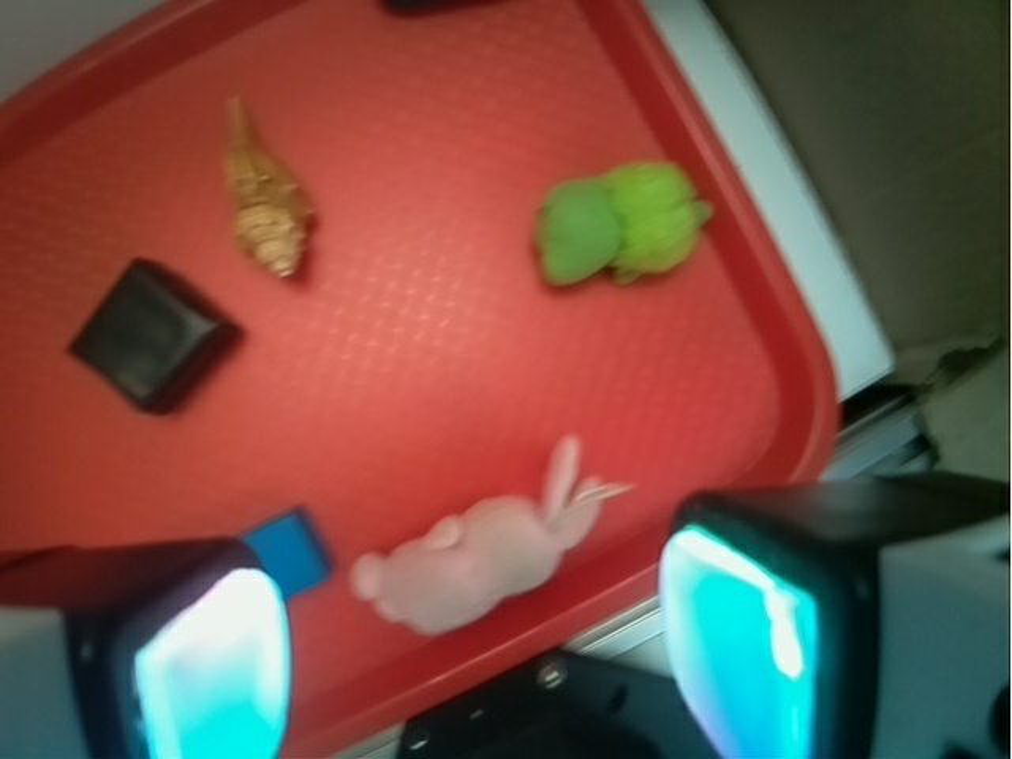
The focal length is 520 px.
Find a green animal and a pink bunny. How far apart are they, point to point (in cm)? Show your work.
Green animal: pixel (620, 219), depth ≈ 18.9 cm
Pink bunny: pixel (476, 554), depth ≈ 18.0 cm
Gap across the image ≈ 13.0 cm
Depth gap = 18.9 − 18.0 = 0.9 cm
Distance = √(gap across the image² + depth gap²) = √(13.0² + 0.9²) = 13.0 cm
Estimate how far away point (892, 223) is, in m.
0.203
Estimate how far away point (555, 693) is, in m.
0.203
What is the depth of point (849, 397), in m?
0.235
